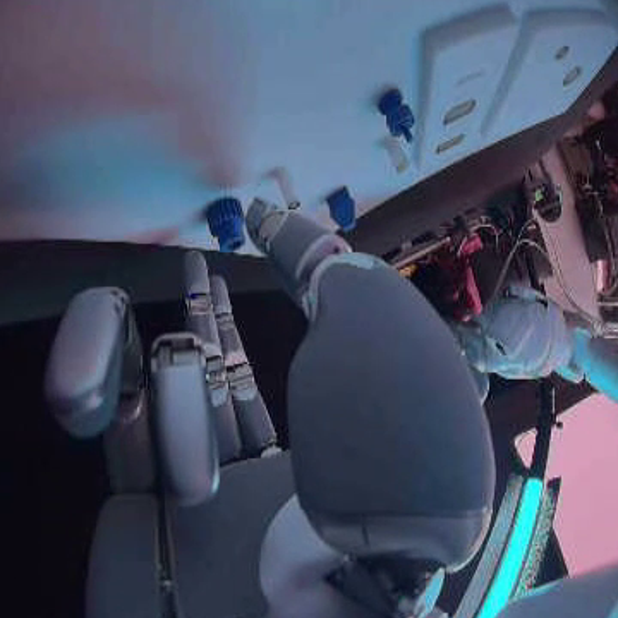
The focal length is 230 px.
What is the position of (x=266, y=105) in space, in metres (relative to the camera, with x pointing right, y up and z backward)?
(-0.015, 0.066, -0.079)

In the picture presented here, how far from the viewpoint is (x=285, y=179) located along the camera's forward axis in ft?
0.409

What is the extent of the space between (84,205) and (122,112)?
0.145 feet

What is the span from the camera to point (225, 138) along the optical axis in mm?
84

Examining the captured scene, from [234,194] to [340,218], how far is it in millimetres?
87

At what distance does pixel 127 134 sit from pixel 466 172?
33.9 centimetres

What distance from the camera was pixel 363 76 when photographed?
0.081 m

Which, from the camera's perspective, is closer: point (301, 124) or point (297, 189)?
point (301, 124)

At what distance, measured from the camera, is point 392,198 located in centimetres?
24.1

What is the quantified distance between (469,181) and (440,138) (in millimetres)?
213

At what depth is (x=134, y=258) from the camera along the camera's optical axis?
0.130m

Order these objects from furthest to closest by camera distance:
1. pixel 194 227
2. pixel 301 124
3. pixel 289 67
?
pixel 194 227, pixel 301 124, pixel 289 67

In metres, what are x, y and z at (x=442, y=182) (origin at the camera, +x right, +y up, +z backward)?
(0.171, 0.127, -0.253)

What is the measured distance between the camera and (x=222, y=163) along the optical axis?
0.318 feet

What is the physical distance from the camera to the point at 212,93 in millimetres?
62

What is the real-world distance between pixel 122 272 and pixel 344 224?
0.175 meters

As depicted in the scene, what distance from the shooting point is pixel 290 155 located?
115mm

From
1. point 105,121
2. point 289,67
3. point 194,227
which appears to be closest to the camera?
point 105,121

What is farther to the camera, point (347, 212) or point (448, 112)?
point (347, 212)

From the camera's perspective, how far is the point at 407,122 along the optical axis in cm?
9.9

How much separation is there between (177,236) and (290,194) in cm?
7.5

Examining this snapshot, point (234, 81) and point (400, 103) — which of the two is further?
point (400, 103)

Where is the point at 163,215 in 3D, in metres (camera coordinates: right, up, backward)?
(-0.078, 0.042, -0.106)
